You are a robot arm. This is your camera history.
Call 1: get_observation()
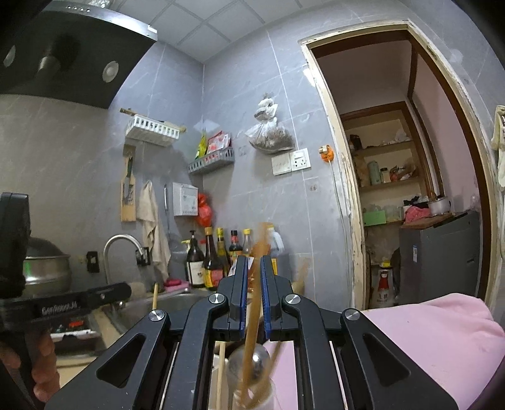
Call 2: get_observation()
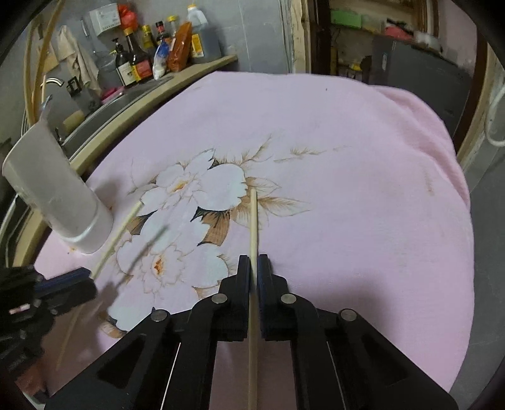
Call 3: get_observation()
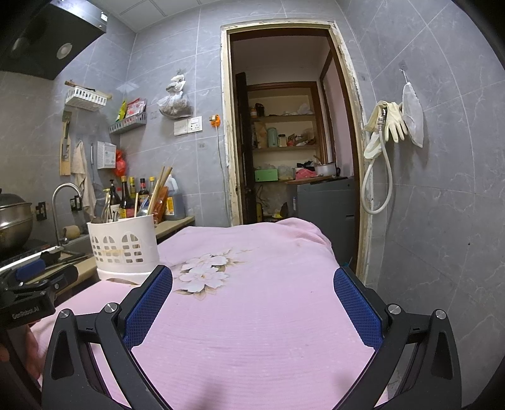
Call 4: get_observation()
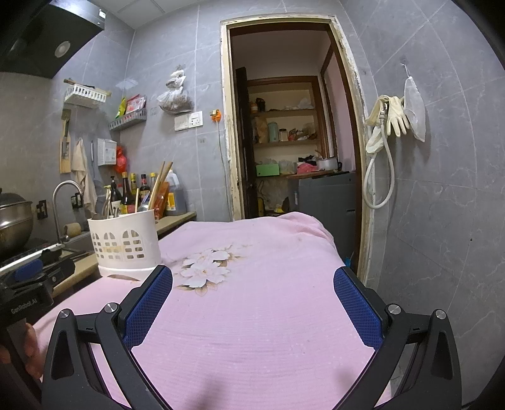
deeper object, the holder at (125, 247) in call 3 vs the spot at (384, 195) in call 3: the spot at (384, 195) in call 3
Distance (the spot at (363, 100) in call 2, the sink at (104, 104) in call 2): 35 inches
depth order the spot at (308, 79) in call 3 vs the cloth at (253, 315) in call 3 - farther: the spot at (308, 79) in call 3
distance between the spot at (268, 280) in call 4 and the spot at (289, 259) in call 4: 3 inches
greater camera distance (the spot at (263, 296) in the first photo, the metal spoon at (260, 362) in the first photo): the metal spoon at (260, 362) in the first photo
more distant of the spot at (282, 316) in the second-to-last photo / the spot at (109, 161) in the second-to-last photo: the spot at (109, 161) in the second-to-last photo
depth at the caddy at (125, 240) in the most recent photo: 12 inches
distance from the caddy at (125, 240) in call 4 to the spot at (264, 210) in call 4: 76 inches
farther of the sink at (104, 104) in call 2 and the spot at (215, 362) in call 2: the sink at (104, 104) in call 2
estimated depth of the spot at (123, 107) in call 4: 35 inches
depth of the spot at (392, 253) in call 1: 59 inches
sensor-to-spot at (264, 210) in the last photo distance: 87 inches
